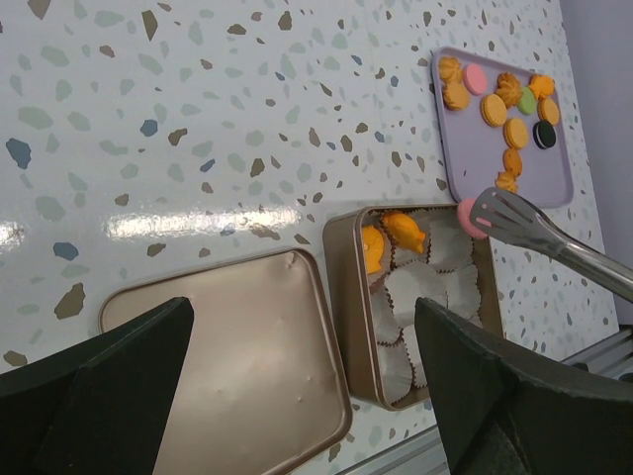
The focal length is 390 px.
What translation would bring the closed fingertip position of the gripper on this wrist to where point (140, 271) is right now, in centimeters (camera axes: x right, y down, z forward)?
(-13.1, -0.1, 14.5)

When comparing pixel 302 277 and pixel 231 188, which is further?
pixel 302 277

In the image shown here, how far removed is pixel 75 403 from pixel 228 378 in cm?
25.5

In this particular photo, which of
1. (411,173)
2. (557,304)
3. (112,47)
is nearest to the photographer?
(112,47)

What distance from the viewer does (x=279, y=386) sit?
0.339 m

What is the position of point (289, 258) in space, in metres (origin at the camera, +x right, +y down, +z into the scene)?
(-0.031, 0.017, 0.358)

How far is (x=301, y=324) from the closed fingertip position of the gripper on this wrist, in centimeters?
21.6

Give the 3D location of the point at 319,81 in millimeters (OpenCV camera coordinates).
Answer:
(-3, -168, 406)

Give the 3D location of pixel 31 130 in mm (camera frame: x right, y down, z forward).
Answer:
(-204, -77, 267)

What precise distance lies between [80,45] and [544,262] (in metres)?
0.634

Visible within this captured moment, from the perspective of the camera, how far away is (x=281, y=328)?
0.346 m

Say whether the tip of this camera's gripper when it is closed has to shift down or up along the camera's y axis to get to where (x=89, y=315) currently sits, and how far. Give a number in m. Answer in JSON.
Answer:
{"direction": "down", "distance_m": 0.029}

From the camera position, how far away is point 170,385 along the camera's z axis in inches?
4.93

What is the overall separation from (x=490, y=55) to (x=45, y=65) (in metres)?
0.571

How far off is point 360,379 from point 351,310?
63 mm

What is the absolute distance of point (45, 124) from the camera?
272 millimetres

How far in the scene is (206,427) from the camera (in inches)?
11.95

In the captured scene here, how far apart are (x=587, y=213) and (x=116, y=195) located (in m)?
0.748

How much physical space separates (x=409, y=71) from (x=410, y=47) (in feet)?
0.118

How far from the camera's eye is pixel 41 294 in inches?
10.19

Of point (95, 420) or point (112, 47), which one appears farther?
point (112, 47)

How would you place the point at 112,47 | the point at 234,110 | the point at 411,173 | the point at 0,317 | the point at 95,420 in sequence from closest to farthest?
1. the point at 95,420
2. the point at 0,317
3. the point at 112,47
4. the point at 234,110
5. the point at 411,173

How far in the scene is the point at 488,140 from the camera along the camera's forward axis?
0.547 meters

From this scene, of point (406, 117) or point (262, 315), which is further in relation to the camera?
point (406, 117)

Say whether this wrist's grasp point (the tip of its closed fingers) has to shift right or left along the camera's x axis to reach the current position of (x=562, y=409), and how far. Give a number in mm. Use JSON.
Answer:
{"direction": "right", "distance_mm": 45}

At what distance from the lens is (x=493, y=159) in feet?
1.796

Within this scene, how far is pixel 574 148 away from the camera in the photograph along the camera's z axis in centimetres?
69.1
